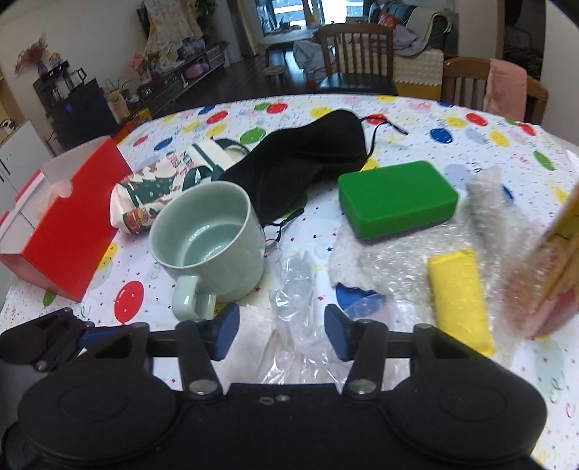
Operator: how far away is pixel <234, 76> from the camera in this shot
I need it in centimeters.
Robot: Around 311.9 centimeters.
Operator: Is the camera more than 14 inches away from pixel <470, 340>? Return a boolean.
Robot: False
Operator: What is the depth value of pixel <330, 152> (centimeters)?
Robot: Around 30.5 centimeters.
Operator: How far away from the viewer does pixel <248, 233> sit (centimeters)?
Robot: Around 18.7 centimeters.
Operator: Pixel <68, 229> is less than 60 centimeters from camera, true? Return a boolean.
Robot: True
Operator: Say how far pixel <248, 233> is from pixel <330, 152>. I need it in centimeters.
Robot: Around 17.7 centimeters.
